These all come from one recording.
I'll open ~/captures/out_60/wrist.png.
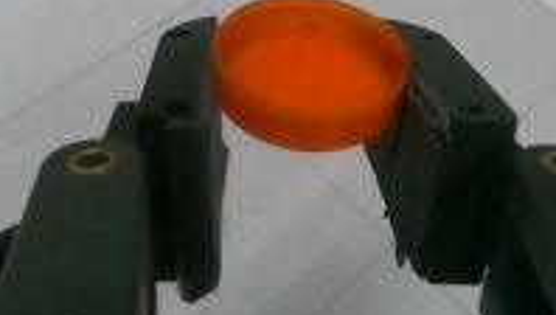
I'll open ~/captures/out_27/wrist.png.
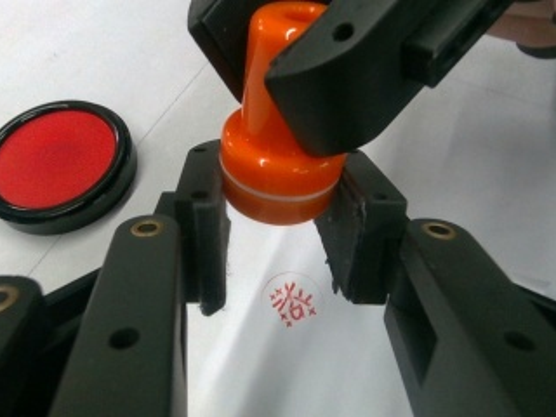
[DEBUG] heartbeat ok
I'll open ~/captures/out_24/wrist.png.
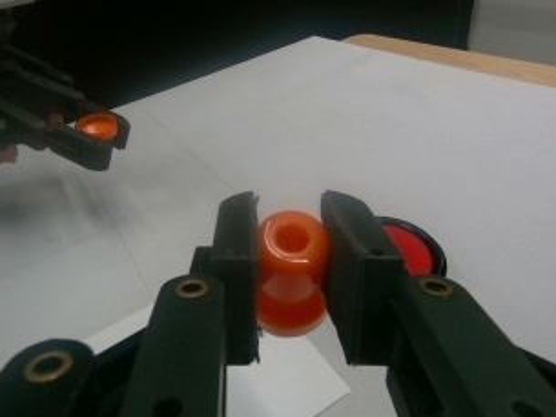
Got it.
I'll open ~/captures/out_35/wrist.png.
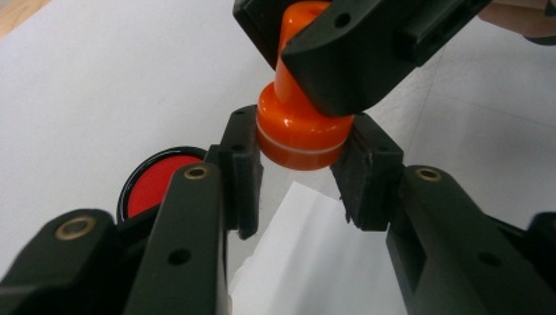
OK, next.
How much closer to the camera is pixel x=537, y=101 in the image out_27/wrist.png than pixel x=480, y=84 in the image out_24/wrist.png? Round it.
20cm
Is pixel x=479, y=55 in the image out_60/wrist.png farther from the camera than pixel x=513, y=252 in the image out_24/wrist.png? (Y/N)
N
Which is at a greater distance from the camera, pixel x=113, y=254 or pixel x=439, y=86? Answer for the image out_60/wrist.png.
pixel x=439, y=86
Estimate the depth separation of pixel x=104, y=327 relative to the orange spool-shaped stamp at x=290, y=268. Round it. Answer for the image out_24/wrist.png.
13cm
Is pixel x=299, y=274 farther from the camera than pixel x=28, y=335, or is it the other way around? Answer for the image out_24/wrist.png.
pixel x=28, y=335
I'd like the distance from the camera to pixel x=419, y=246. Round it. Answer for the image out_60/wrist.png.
9cm
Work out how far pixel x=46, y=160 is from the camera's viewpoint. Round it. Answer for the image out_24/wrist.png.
40cm
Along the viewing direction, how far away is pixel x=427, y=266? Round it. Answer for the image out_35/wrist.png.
6cm
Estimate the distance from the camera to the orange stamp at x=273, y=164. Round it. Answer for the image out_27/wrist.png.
9cm
